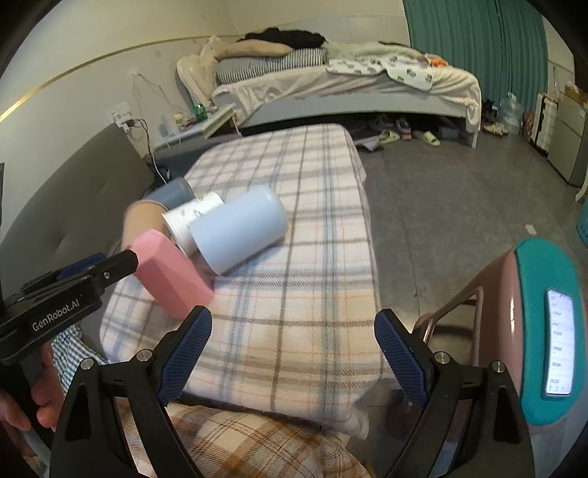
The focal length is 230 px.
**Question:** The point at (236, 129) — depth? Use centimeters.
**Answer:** about 142.5 cm

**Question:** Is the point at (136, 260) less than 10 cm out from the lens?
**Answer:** no

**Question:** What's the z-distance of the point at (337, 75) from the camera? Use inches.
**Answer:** about 44.8 in

